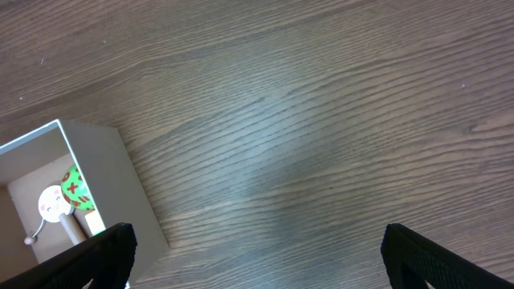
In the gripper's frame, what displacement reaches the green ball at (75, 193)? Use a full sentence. Move the gripper 20.8 centimetres left, 10.5 centimetres down and 17.4 centimetres forward.
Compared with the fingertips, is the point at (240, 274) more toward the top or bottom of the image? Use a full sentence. The point at (240, 274) is nearer the bottom of the image than the fingertips.
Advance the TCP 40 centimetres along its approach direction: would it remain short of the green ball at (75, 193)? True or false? false
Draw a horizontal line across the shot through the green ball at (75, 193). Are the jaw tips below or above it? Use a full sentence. In the shot, the jaw tips are below the green ball at (75, 193).
